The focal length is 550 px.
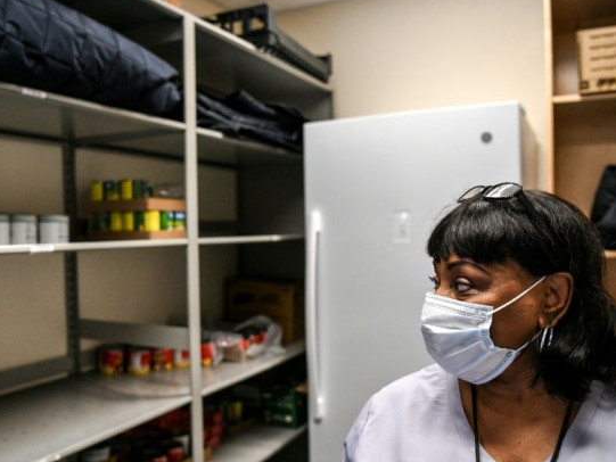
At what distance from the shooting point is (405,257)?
2179mm

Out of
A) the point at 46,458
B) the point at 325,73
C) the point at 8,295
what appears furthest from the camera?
the point at 325,73

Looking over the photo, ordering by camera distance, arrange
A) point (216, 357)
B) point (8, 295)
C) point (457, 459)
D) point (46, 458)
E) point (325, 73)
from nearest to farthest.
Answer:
point (457, 459), point (46, 458), point (8, 295), point (216, 357), point (325, 73)

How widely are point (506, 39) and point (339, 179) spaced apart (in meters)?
1.12

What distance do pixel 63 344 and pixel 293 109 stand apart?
1445mm

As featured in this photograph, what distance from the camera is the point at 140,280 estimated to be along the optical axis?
2.46m

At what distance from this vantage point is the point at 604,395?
42.9 inches

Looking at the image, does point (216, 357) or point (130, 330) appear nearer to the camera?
point (130, 330)

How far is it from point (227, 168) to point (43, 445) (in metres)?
1.94

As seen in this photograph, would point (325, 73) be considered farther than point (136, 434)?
Yes

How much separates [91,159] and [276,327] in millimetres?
1172

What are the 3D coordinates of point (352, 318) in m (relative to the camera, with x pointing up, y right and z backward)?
(-0.37, 0.18, -2.28)

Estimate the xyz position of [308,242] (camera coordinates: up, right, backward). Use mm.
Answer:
(-53, -1, -2367)

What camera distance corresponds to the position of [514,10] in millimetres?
2643

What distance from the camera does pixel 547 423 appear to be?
1069 mm

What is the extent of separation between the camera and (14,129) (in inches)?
74.4

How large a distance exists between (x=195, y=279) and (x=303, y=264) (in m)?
1.17

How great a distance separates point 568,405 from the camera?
42.6 inches

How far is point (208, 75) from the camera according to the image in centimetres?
261

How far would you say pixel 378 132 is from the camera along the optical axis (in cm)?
224

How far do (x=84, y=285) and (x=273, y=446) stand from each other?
1118 mm

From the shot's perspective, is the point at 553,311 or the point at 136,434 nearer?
the point at 553,311

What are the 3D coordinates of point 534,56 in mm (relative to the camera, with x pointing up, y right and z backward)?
(811, 1052, -2611)
